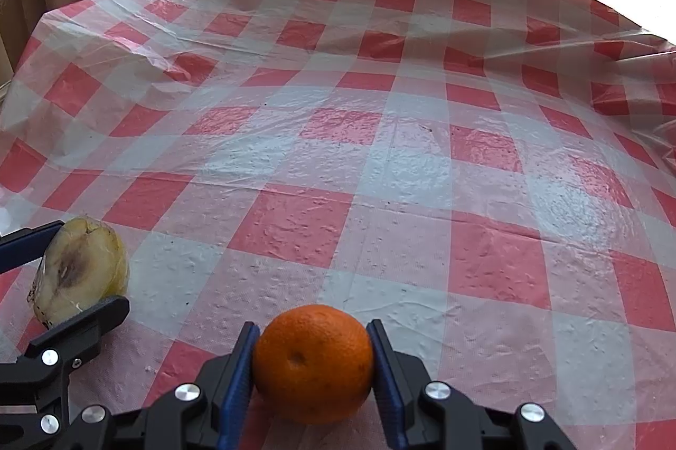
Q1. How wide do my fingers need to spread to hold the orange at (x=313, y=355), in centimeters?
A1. Approx. 3.8 cm.

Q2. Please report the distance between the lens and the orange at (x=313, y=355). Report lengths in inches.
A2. Approx. 3.7 in.

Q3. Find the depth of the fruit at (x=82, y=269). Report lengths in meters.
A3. Approx. 0.127 m.

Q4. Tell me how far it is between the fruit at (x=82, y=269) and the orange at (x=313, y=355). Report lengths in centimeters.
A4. Approx. 11.8 cm.

